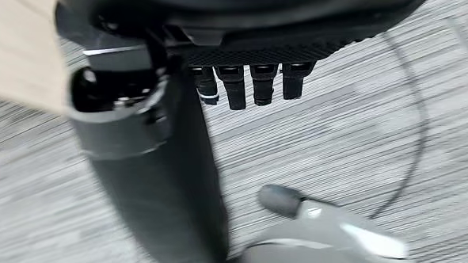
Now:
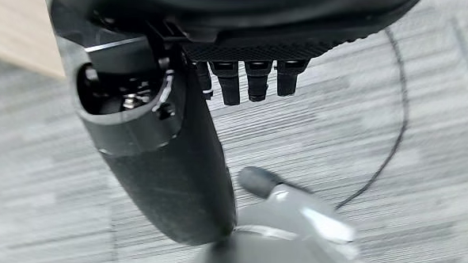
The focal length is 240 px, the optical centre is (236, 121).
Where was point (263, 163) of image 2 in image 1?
[282, 180]
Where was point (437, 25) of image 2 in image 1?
[439, 24]
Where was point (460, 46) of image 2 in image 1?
[466, 40]
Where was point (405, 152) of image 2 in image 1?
[431, 154]
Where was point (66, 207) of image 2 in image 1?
[90, 245]
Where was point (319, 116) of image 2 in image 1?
[332, 126]
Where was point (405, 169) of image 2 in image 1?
[434, 171]
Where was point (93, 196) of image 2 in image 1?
[115, 232]
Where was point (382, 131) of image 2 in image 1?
[402, 135]
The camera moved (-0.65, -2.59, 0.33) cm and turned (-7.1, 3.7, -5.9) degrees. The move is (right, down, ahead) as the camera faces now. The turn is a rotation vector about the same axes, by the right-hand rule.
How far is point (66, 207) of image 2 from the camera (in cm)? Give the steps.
Same point in image 1: (90, 245)
Lens distortion: small
Corrected for the turn = (90, 245) rotated by (7.1, -3.7, 5.9) degrees = (66, 198)
Disparity in y = 198 - 207 = -9 px, too small to triangulate
Estimated depth ≈ 68.6 cm
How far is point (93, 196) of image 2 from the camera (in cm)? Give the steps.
Same point in image 1: (115, 232)
Lens distortion: small
Corrected for the turn = (115, 232) rotated by (7.1, -3.7, 5.9) degrees = (92, 188)
Disparity in y = 188 - 196 = -8 px, too small to triangulate
Estimated depth ≈ 67.3 cm
